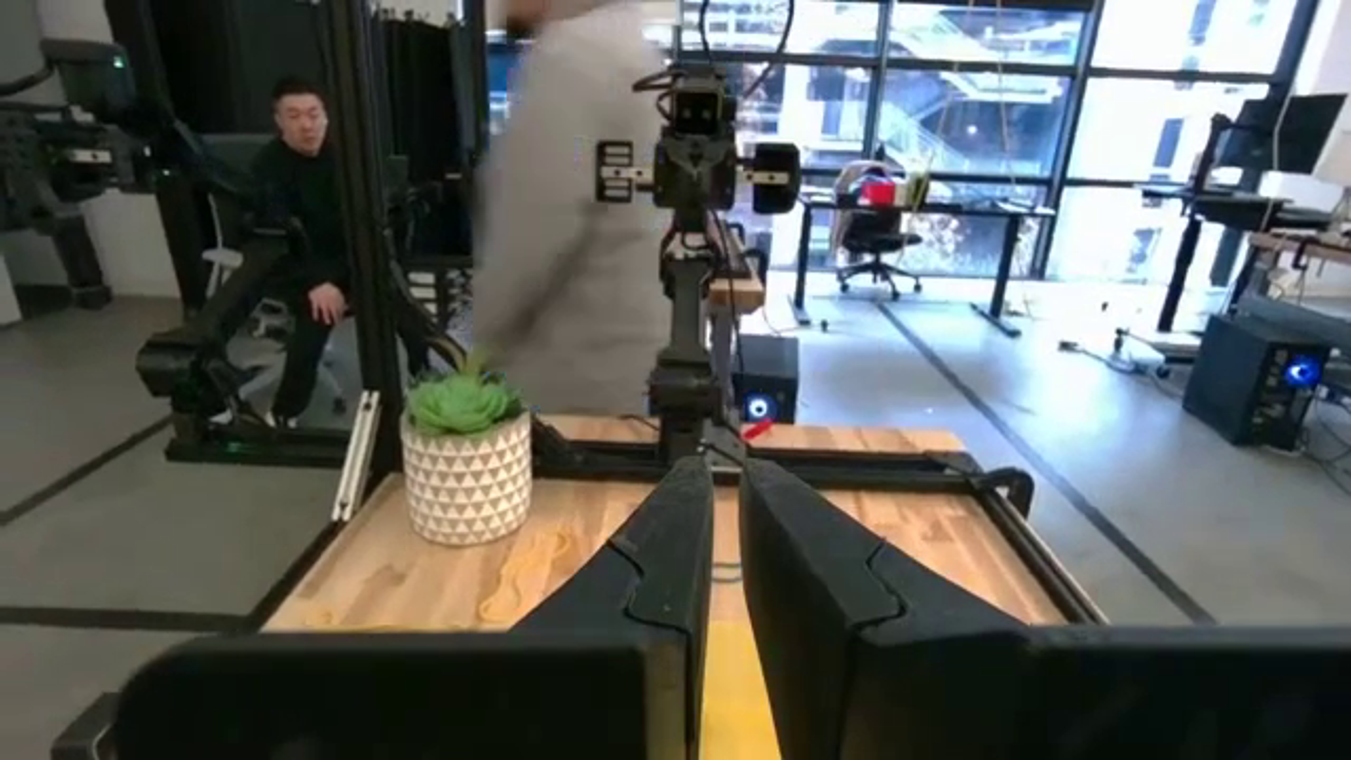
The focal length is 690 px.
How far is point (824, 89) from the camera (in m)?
4.419
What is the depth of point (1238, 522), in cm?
258.8
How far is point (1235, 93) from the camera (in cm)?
422.8
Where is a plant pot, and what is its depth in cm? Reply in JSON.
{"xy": [467, 471], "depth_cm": 67.8}
